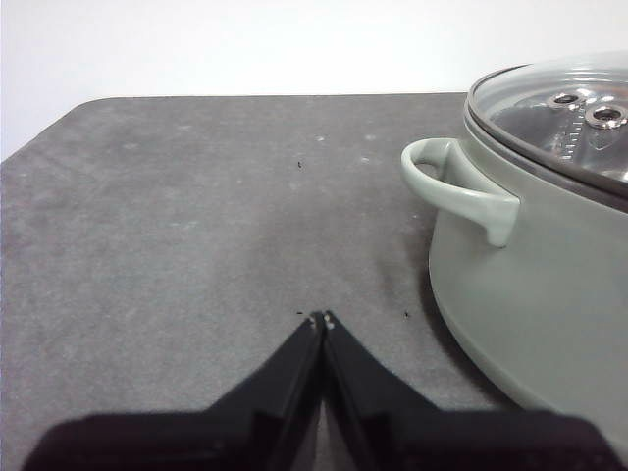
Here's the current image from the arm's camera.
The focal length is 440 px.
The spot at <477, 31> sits 69.1cm from the camera.
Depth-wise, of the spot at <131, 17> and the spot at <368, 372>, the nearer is the spot at <368, 372>.
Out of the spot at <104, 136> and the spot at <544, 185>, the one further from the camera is the spot at <104, 136>.
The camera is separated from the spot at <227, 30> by 66.7cm.
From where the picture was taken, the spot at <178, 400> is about 24.5cm away.
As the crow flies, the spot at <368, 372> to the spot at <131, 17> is 71.6cm.
